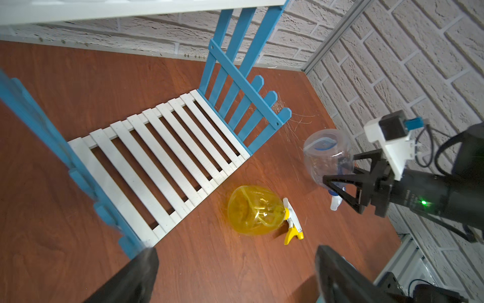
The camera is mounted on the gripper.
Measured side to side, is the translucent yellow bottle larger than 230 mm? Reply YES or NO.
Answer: NO
